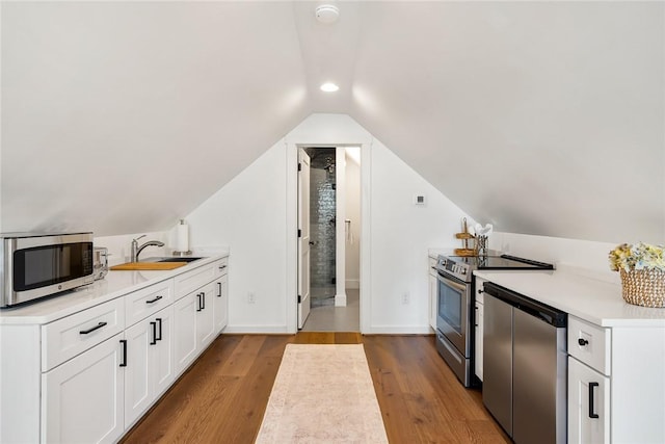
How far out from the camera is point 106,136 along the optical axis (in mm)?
1687

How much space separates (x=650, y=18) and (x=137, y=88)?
189 centimetres

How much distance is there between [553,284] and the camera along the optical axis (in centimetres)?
194

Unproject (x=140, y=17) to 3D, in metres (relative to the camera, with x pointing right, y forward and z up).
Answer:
(-0.72, 1.29, 0.76)

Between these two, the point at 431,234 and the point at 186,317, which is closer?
the point at 186,317

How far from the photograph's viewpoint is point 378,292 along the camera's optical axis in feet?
11.9

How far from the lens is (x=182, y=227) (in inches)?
136

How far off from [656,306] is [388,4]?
176cm

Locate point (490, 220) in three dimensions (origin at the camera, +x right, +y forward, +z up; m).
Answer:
(1.52, 3.33, 0.01)

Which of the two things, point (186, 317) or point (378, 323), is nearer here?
point (186, 317)

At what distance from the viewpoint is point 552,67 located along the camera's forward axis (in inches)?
51.8

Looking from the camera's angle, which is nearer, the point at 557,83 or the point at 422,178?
the point at 557,83

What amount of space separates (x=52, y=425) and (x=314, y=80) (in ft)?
8.35

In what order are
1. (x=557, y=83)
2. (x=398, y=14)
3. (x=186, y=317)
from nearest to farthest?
(x=557, y=83) < (x=398, y=14) < (x=186, y=317)

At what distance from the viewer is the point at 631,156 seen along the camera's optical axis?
1.40 metres

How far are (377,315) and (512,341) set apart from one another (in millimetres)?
1877

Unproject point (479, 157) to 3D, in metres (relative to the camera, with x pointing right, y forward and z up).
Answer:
(0.99, 2.33, 0.43)

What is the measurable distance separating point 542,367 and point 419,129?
5.73ft

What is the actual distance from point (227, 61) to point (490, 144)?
159cm

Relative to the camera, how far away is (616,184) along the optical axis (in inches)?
62.5

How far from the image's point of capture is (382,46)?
6.46ft

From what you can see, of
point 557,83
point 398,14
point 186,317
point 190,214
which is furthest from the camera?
point 190,214

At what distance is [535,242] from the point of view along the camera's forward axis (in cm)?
275
